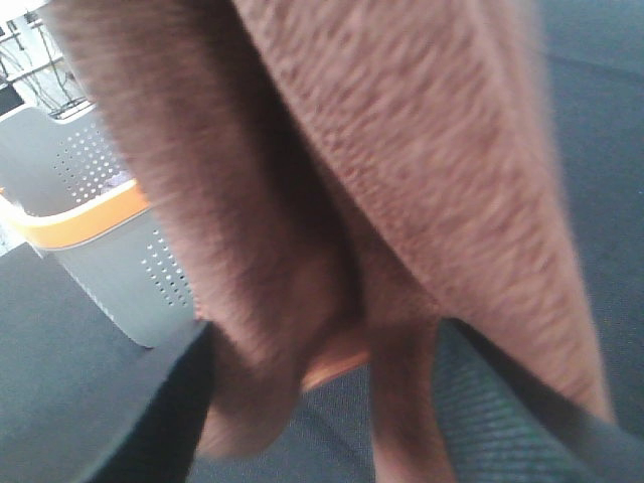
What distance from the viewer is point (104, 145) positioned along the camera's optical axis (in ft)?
2.10

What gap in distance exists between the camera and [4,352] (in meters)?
0.57

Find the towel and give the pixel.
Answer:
(403, 150)

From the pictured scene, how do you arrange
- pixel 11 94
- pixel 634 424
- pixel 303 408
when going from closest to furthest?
pixel 634 424, pixel 303 408, pixel 11 94

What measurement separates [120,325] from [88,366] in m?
0.07

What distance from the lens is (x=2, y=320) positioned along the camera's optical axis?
60.6 cm

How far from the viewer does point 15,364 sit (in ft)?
1.81

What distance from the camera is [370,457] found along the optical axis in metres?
0.40

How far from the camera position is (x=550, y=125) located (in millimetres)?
665

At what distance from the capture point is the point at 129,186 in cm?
39.2

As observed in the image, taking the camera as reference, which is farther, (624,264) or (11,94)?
(11,94)

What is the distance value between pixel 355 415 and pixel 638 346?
0.24 metres

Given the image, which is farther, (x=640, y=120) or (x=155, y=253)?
(x=640, y=120)

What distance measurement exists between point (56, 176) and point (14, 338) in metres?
0.19

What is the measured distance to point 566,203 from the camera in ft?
1.81

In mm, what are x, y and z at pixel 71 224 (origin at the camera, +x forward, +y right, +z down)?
(384, -189, 1)

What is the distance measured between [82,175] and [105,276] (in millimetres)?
250

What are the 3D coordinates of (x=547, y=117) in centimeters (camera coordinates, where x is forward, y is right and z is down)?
(67.8, 30.2, -14.2)
